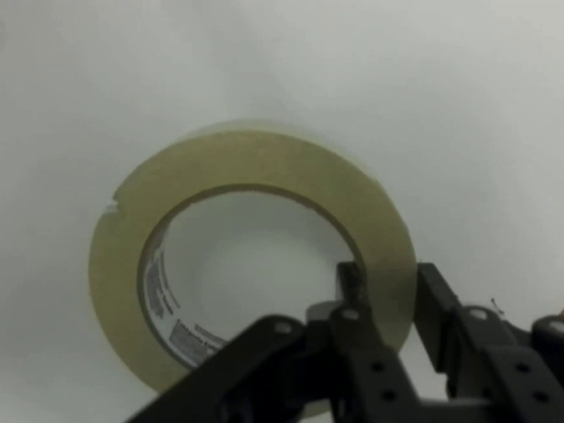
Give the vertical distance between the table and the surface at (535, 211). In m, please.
0.000
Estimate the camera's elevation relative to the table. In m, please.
0.214
